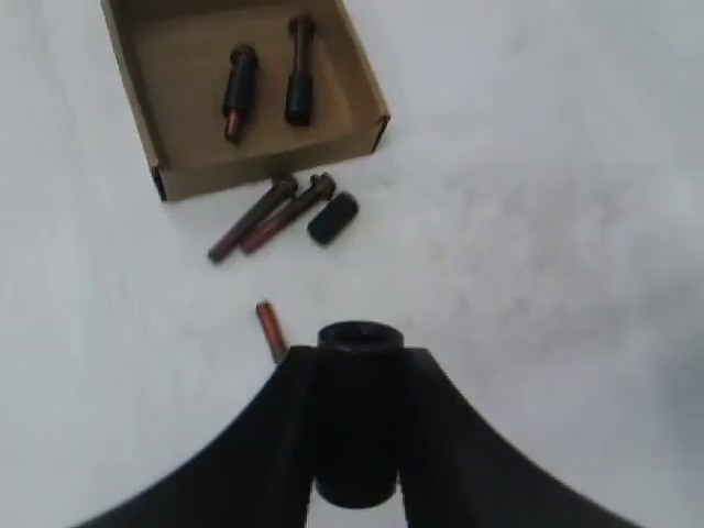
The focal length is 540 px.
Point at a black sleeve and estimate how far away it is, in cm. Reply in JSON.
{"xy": [358, 439], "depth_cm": 10.6}
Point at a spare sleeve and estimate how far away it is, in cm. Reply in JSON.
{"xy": [332, 218], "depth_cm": 34.9}
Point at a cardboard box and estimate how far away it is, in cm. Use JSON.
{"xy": [275, 162], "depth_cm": 35.0}
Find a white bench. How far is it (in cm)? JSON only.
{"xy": [528, 220], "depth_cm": 39.0}
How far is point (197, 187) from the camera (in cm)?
34.4
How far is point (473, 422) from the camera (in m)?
0.09
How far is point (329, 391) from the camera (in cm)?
10.7
